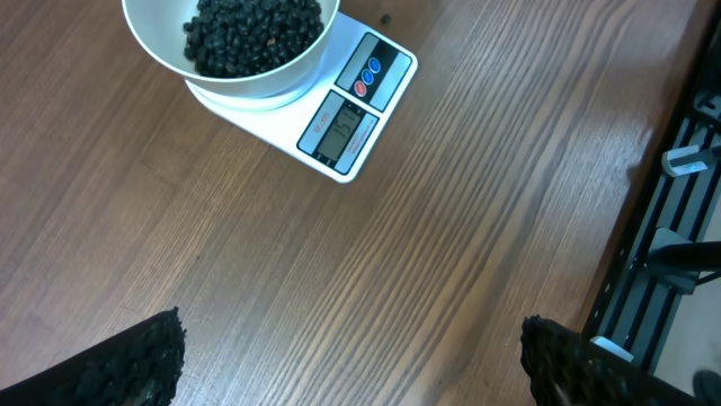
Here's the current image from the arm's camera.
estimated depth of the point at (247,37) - 31.5 cm.
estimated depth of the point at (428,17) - 39.6 cm.
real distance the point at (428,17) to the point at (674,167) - 28.9 cm.
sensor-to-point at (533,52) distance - 39.5 cm.
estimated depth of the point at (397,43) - 38.8 cm.
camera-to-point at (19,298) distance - 32.8 cm.
